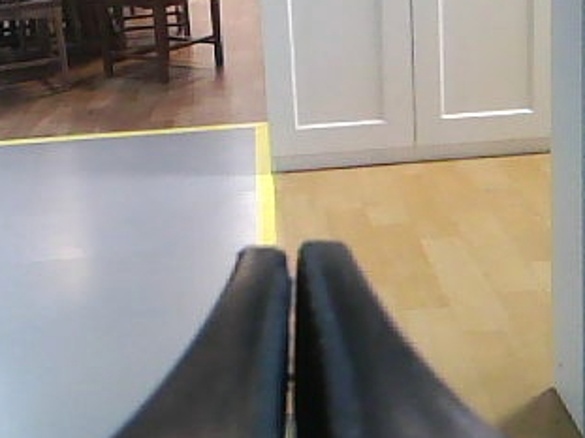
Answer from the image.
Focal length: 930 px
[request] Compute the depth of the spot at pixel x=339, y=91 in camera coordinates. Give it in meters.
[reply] Roughly 2.744 meters from the viewpoint.
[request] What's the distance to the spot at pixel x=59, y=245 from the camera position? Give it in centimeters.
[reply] I'd say 256.5 centimeters.
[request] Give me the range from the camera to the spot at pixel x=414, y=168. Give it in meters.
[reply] I'd say 2.773 meters.
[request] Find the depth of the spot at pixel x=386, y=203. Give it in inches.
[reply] Roughly 101.1 inches from the viewpoint.
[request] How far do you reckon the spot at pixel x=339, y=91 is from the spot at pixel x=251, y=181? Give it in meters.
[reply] About 0.409 meters, straight-line.
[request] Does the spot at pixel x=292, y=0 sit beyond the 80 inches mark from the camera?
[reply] yes
